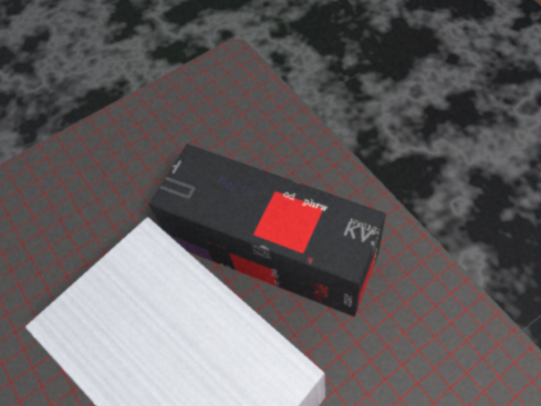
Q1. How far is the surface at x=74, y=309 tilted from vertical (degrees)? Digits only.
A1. 90

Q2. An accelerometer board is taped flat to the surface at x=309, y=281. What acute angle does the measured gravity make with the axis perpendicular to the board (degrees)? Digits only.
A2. 90

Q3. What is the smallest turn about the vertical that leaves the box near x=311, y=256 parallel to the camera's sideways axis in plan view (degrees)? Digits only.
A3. 25

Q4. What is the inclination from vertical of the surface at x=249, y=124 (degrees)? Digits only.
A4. 90

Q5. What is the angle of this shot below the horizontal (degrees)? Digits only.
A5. 62

